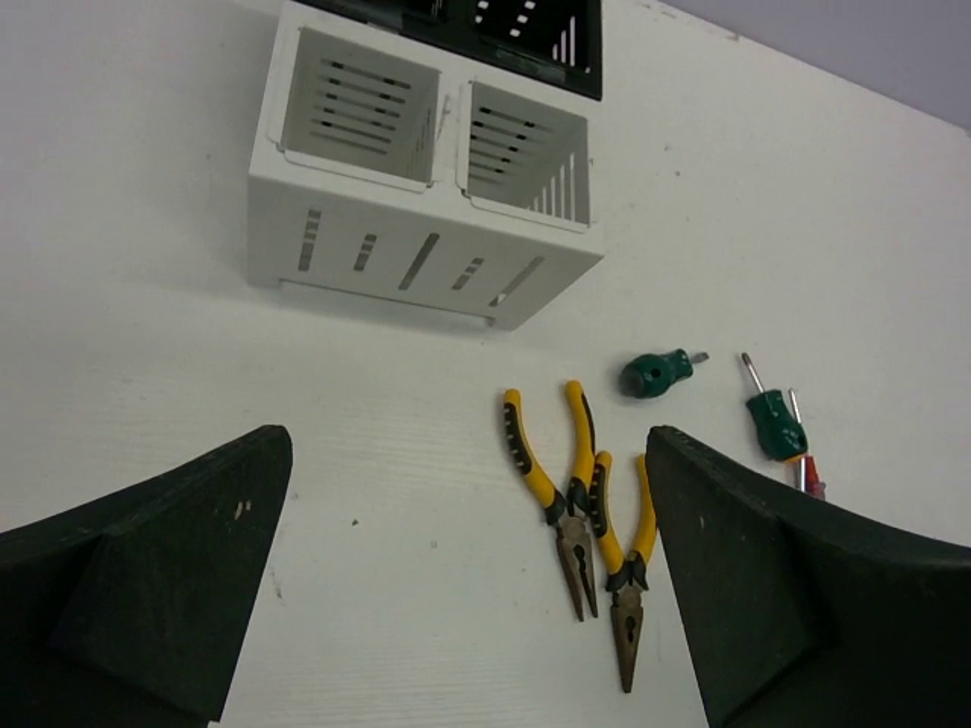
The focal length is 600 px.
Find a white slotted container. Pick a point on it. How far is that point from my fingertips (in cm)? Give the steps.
Where the fingertips would meet: at (466, 437), depth ≈ 14.9 cm
White slotted container: at (440, 208), depth ≈ 29.2 cm
Ahead = object depth - fingertip depth = 29.2 - 14.9 = 14.3 cm
Right of the fingertips ≈ -1.8 cm
Down from the fingertips ≈ -9.7 cm
Distance = √(ahead² + right² + down²) = √(14.3² + (-1.8)² + (-9.7)²) = 17.4 cm
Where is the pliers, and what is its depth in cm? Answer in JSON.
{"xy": [568, 511], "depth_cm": 40.8}
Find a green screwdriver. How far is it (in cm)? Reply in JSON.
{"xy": [783, 440], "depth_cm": 47.2}
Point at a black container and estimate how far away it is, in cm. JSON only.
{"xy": [548, 41], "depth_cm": 41.8}
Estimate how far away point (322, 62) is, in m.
0.313
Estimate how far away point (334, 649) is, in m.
0.342
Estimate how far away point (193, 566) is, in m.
0.102
